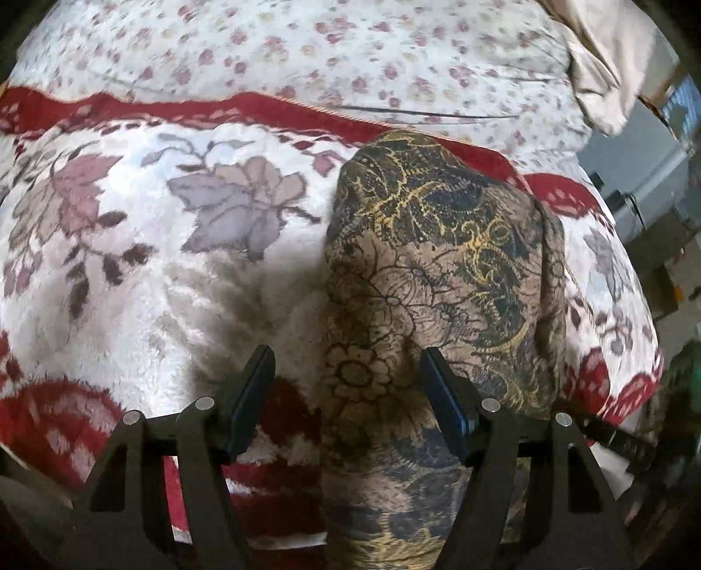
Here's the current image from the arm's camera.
The distance from the camera to the point at (x=318, y=441) comes out to 135 millimeters.
From where the picture was taken, the point at (x=188, y=135) is about 231 millimeters away.
The distance from the camera to the point at (x=387, y=60) comes out to 338 millimeters.
